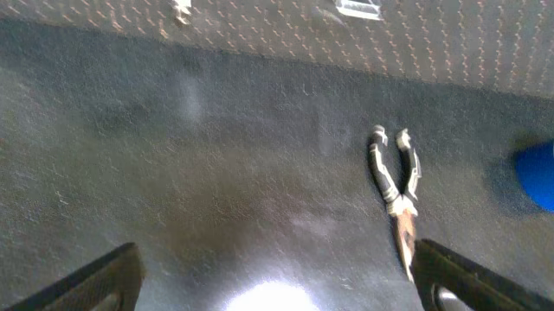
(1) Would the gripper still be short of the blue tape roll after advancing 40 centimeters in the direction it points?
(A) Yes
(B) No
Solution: B
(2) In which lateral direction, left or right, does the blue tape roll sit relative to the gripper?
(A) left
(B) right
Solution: B
